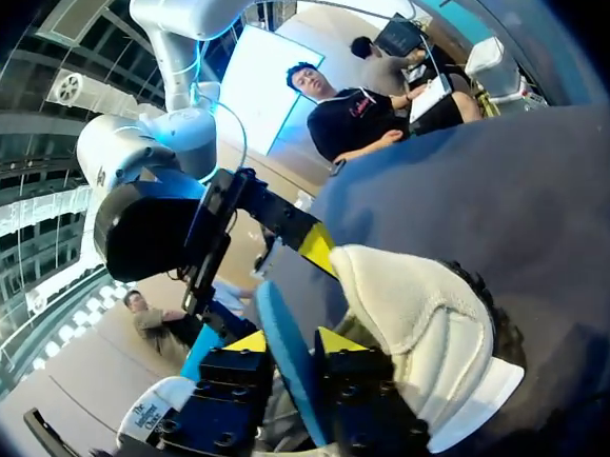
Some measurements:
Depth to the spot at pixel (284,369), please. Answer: 7.5 cm
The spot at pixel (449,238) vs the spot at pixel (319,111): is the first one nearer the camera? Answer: yes
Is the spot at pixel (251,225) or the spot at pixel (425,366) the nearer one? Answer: the spot at pixel (425,366)
